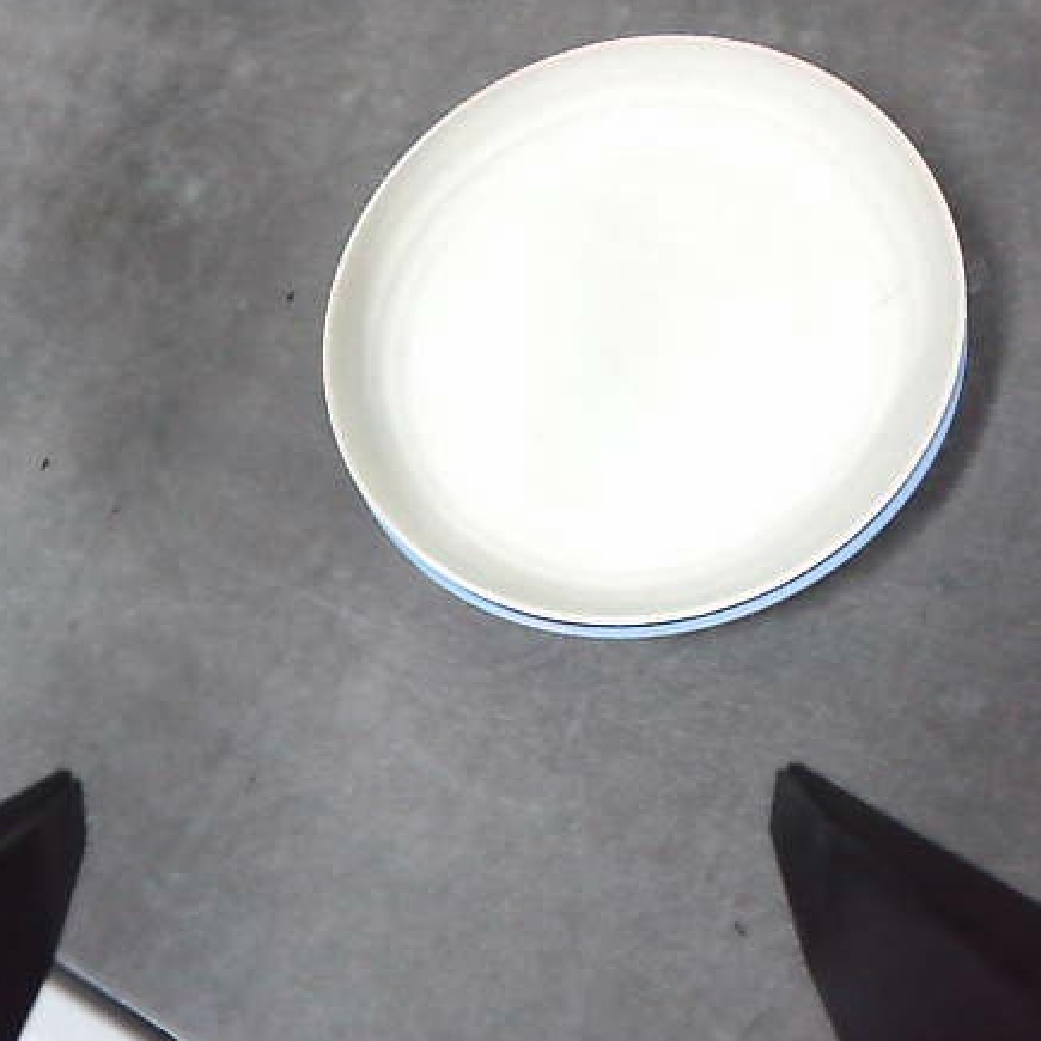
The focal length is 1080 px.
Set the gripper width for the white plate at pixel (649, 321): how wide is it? Roughly 0.210 metres.
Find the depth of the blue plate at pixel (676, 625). Roughly 0.324 metres.
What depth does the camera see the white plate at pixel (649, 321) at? Roughly 0.381 metres.
